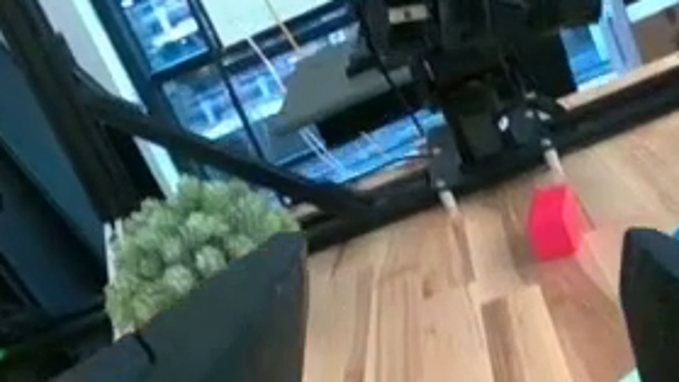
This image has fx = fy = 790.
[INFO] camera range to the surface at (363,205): 79.3 centimetres
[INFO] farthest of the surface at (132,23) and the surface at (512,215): The surface at (132,23)
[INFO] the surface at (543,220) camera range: 58.0 centimetres
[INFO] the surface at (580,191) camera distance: 66.3 centimetres
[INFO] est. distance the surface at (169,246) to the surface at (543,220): 27.9 centimetres
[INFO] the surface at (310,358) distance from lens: 60.4 centimetres
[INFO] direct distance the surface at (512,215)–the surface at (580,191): 6.2 centimetres
